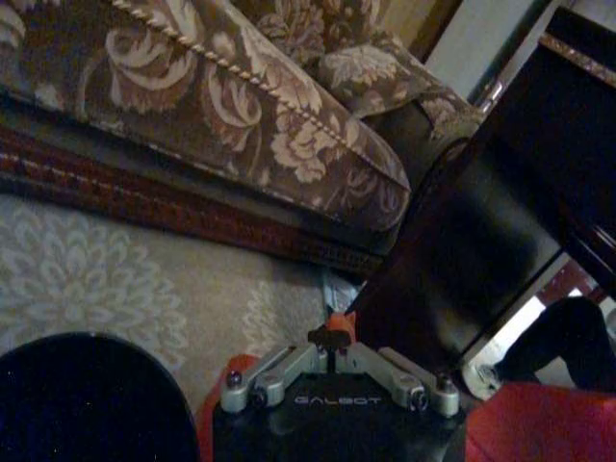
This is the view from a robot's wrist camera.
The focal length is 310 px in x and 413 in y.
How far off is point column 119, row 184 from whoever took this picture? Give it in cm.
Around 68.2 cm.
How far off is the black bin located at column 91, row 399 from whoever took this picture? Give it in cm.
Around 39.4 cm.
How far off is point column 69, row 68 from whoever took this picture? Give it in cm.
Around 47.1 cm.
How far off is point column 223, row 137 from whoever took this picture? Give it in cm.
Around 64.6 cm.
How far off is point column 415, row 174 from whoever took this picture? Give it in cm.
Around 117.3 cm.
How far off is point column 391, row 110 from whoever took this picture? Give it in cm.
Around 118.5 cm.
